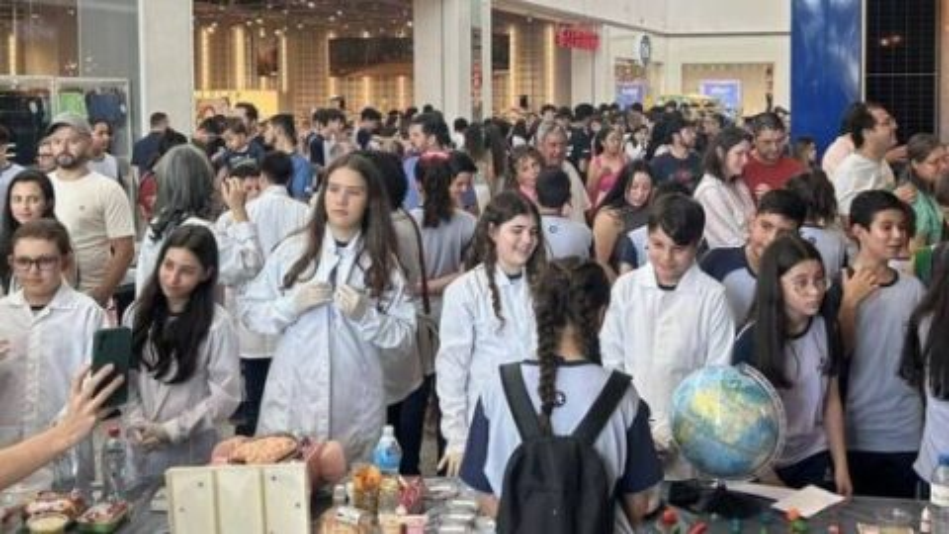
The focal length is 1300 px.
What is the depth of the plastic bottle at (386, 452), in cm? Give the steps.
Edges: (392, 425), (383, 472)
Real size ≈ 14.5 cm
Size in the image = √((392 - 383)² + (472 - 425)²) = 48 px
Depth = focal length · real size / size in the image = 1300 · 14.5 / 48 = 392.7 cm
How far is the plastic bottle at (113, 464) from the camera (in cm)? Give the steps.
Edges: (113, 428), (113, 500)
Real size ≈ 21.8 cm
Size in the image = 500 - 428 = 72 px
Depth = focal length · real size / size in the image = 1300 · 21.8 / 72 = 393.6 cm
